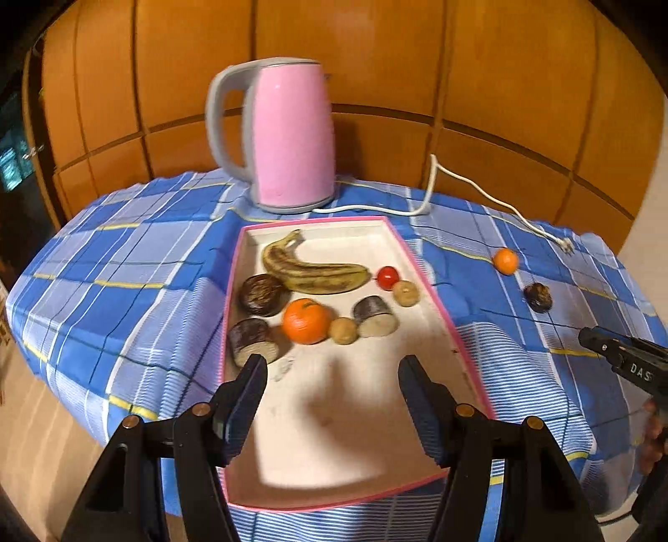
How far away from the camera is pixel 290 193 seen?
1.170 ft

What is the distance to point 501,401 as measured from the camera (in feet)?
0.580

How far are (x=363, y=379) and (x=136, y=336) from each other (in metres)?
0.233

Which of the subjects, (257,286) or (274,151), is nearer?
(257,286)

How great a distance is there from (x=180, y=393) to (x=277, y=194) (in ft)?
0.979

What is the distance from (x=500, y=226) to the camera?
1.328 ft

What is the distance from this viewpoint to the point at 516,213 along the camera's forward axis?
1.402 ft

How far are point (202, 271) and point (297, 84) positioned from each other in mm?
267

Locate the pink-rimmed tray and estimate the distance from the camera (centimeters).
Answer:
[459, 347], 19.1 centimeters

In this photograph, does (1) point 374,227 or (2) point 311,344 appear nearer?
(2) point 311,344

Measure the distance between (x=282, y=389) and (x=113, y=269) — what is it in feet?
1.123

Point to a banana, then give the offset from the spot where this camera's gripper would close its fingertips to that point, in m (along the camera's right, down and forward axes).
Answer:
(315,272), offset (-0.016, -0.052, 0.115)

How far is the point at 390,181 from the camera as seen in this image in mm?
509

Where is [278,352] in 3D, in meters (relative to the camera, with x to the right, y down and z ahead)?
(-0.046, 0.052, 0.211)

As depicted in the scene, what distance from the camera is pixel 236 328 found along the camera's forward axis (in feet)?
0.621

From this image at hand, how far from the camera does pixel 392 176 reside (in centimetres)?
49.9

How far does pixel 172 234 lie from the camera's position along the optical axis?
0.350m

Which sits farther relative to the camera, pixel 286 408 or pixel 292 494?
pixel 286 408

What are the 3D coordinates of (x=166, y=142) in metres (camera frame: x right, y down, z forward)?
(-0.447, -0.400, 0.501)
